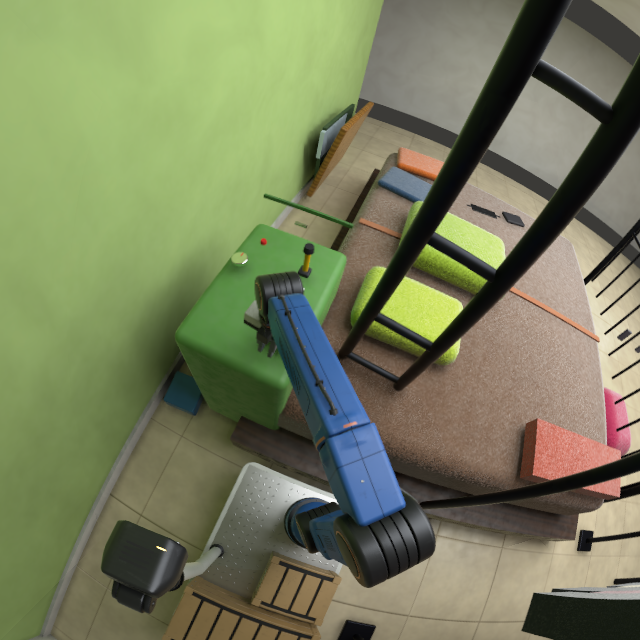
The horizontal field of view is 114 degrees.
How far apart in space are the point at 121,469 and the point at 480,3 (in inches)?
245.28

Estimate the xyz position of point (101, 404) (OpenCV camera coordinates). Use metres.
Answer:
(-0.871, 0.337, 1.048)

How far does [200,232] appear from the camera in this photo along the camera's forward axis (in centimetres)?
135.8

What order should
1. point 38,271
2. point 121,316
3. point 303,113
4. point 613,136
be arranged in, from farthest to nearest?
point 303,113 > point 121,316 > point 38,271 > point 613,136

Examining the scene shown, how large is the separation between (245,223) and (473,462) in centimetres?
169.5

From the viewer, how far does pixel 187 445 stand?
4.748ft

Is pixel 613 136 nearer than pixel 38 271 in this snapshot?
Yes

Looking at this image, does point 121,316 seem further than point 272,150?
No

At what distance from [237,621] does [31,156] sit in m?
1.459

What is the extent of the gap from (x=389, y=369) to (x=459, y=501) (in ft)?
1.933

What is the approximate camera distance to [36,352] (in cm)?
65.6

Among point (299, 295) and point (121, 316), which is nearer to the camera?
point (299, 295)

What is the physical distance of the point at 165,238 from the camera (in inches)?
43.97

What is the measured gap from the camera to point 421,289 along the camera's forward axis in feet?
4.353

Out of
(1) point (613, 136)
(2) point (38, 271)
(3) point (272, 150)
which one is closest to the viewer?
(1) point (613, 136)

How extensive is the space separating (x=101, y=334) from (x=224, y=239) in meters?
0.875

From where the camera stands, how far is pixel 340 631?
1.035 m

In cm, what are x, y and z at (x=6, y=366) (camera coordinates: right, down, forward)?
(-82.0, 12.2, 55.0)

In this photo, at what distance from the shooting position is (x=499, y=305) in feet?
5.086

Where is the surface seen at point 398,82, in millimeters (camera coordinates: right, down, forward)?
(1247, -3772, 4040)

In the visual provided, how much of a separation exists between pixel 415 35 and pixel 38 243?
531.9 cm

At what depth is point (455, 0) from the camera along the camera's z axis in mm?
2621

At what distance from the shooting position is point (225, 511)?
1094 mm
